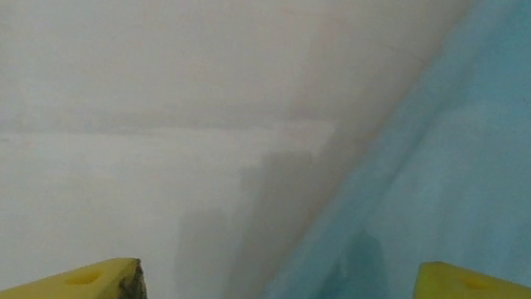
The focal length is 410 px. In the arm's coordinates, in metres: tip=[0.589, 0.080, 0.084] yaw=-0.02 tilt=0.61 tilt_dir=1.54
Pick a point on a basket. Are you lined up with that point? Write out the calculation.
Basket: pixel (507, 153)
Spot straight below the gripper: (278, 245)
Error right in the image ≈ 0.088 m
Error up in the image ≈ 0.035 m
Image right, in the arm's axes = (cos(yaw), sin(yaw)) = (cos(-0.02), sin(-0.02)) = (1.000, -0.020)
Image up, in the arm's axes = (-sin(yaw), cos(yaw)) = (0.020, 1.000)
Move = error right * image right + error up * image up = 0.088 * (1.000, -0.020) + 0.035 * (0.020, 1.000) = (0.089, 0.033) m
New position = tip + move = (0.589, 0.080) + (0.089, 0.033) = (0.678, 0.113) m
Length of the move = sqrt(0.089^2 + 0.033^2) = 0.095 m
Lined up (within 0.02 m)? 0.095 >= 0.02, so no
